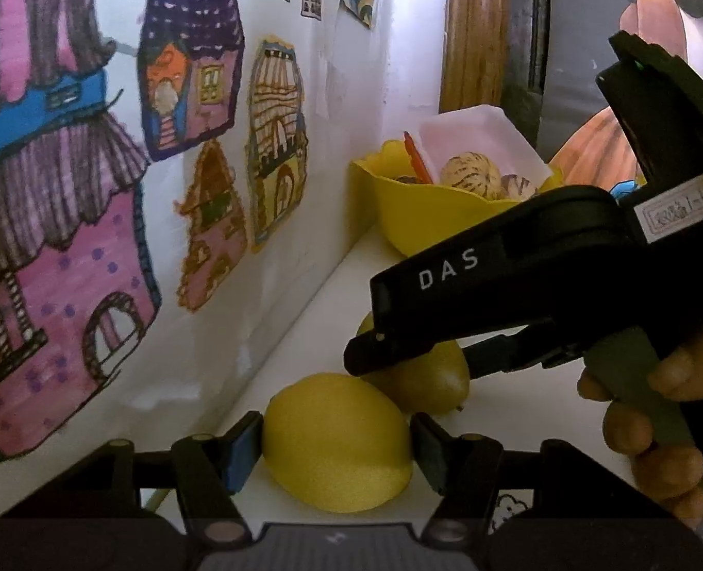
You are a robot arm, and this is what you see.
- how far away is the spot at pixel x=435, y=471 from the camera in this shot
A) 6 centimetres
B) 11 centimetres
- B) 11 centimetres
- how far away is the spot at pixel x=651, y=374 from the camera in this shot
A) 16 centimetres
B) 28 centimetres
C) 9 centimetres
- C) 9 centimetres
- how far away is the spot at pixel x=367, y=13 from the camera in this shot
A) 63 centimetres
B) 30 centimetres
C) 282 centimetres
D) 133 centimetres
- B) 30 centimetres
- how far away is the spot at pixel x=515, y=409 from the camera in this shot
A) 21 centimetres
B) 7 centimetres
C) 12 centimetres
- A) 21 centimetres
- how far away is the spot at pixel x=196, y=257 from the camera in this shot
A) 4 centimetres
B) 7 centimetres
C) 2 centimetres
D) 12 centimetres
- D) 12 centimetres
